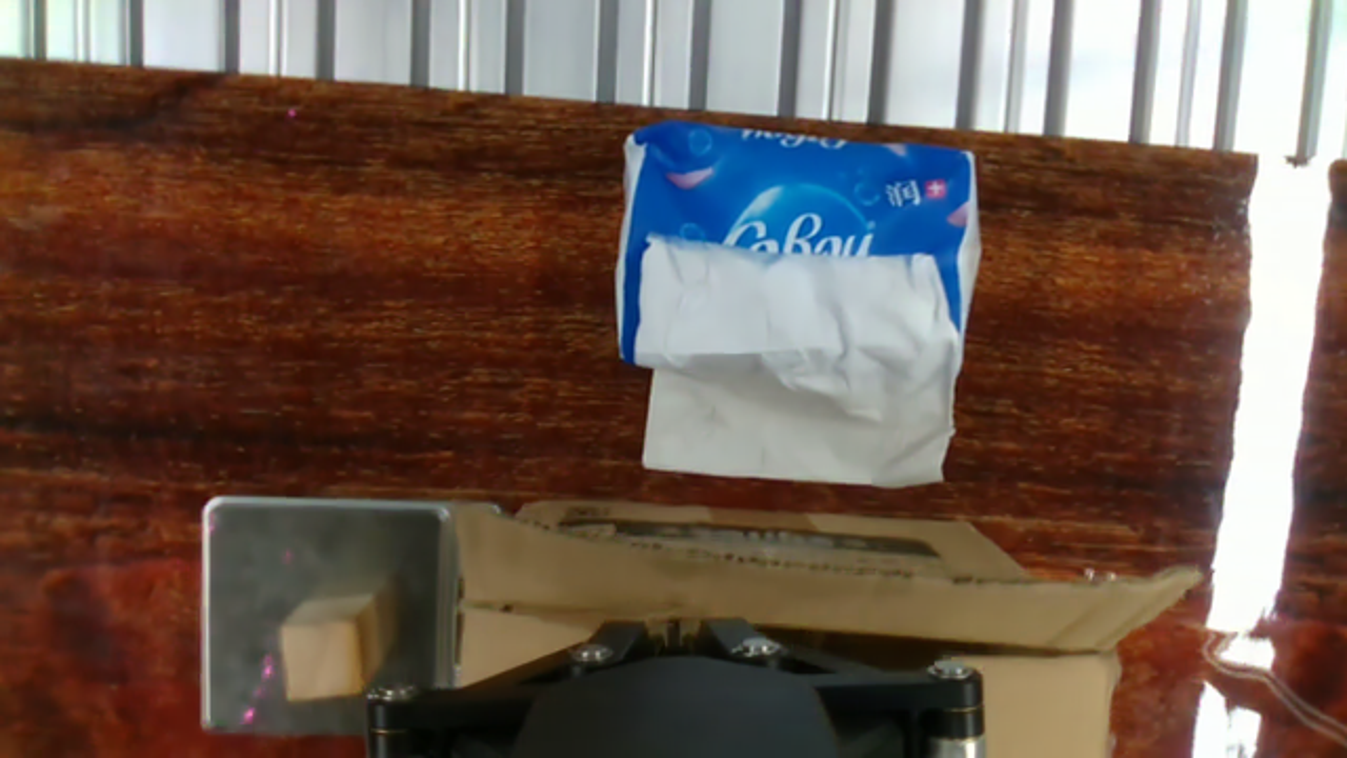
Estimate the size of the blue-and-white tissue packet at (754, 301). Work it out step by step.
Real size ~ 14.2 cm
Endpoints: (617, 292), (966, 317)
Size in pixels = sqrt((966 - 617)**2 + (317 - 292)**2) = 350 px
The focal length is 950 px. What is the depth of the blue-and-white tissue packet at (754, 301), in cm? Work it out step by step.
Depth = focal length * real size / size in pixels = 950 * 14.2 / 350 = 38.5 cm
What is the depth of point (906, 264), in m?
0.384
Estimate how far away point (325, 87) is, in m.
0.414
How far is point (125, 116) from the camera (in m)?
0.409
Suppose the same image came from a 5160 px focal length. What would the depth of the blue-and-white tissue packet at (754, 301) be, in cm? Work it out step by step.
Depth = focal length * real size / size in pixels = 5160 * 14.2 / 350 = 209.3 cm
